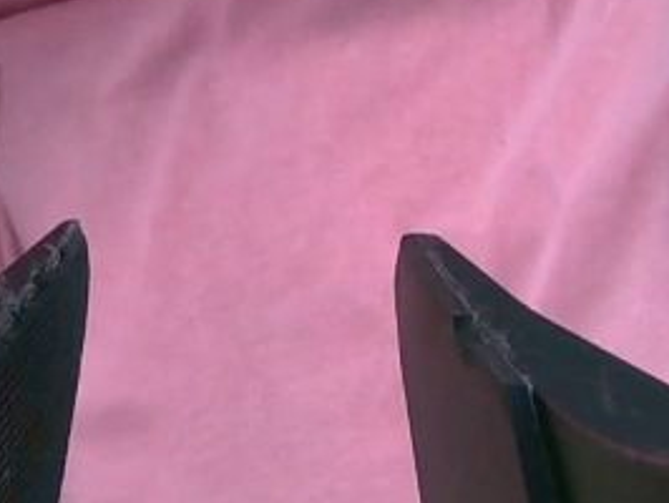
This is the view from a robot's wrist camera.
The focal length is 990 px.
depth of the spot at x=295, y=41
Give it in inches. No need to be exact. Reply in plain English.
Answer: Seen from the camera, the spot at x=295, y=41 lies at a depth of 8 in.
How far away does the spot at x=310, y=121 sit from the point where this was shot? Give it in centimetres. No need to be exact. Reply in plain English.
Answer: From the viewpoint of this photo, the spot at x=310, y=121 is 22 cm away.
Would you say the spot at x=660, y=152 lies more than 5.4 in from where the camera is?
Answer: Yes.
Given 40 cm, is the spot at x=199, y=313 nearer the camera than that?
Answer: Yes.
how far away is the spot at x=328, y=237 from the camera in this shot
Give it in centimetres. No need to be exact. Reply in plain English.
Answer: The distance between the lens and the spot at x=328, y=237 is 24 cm.
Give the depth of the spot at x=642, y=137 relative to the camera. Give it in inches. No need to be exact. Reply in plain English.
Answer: The z-distance from the camera to the spot at x=642, y=137 is 12 in.
